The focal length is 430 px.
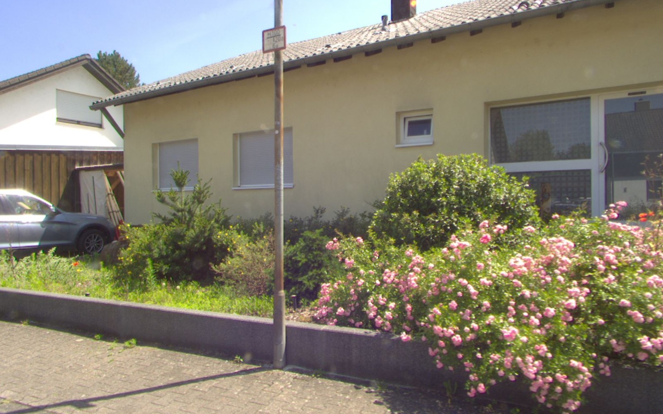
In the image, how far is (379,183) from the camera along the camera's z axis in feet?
26.6

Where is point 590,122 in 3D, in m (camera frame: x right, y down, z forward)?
(3.97, -1.25, 6.86)

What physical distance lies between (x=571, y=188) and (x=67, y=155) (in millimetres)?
13654

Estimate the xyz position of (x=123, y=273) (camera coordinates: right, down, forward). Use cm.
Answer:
(-358, 110, 735)

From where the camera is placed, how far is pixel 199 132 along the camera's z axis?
406 inches

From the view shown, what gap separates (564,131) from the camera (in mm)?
7051

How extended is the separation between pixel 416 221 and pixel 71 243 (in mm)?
9139

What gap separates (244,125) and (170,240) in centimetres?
344

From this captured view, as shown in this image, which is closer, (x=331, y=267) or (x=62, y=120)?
(x=331, y=267)

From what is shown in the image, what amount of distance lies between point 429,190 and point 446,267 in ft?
3.92

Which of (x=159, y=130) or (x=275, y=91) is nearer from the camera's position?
(x=275, y=91)

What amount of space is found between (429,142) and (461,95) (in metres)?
0.92

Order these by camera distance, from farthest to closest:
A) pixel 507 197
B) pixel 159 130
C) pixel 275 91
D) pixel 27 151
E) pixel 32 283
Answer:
pixel 27 151
pixel 159 130
pixel 32 283
pixel 507 197
pixel 275 91

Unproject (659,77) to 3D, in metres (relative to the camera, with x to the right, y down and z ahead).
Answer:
(4.47, -1.71, 6.12)

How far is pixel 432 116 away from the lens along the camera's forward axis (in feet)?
26.0

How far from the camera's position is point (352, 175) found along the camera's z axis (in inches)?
330

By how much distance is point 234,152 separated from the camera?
9.84 m

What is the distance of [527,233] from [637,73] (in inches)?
138

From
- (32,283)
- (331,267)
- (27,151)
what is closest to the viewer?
(331,267)

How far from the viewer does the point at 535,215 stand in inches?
185

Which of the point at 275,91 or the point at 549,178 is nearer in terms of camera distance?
the point at 275,91

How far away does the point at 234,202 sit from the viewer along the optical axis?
983 cm

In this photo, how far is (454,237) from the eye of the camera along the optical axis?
446cm
